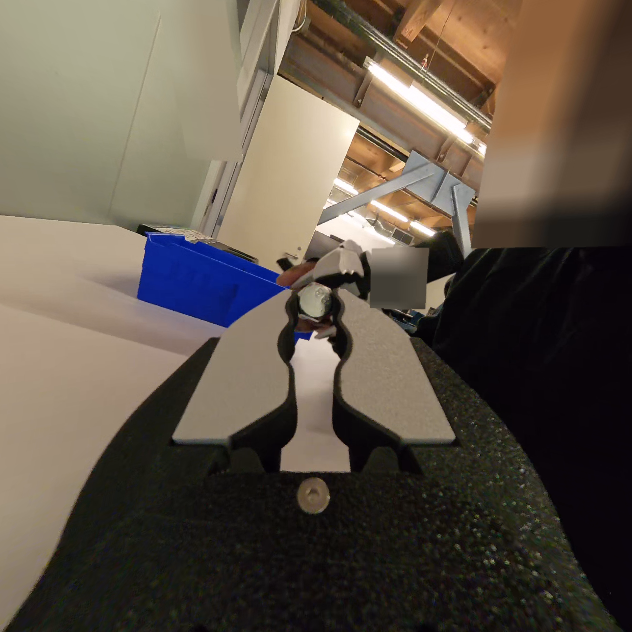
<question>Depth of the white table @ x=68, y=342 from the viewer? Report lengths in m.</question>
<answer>~0.245 m</answer>
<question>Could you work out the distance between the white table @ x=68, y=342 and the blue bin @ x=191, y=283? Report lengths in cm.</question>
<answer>~18.2 cm</answer>
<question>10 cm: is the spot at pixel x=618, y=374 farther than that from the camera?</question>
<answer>Yes</answer>
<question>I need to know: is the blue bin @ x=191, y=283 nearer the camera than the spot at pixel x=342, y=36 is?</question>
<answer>Yes</answer>
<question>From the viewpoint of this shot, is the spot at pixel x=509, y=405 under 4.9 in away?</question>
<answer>No</answer>
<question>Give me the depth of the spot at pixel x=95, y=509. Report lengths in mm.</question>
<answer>~51 mm</answer>
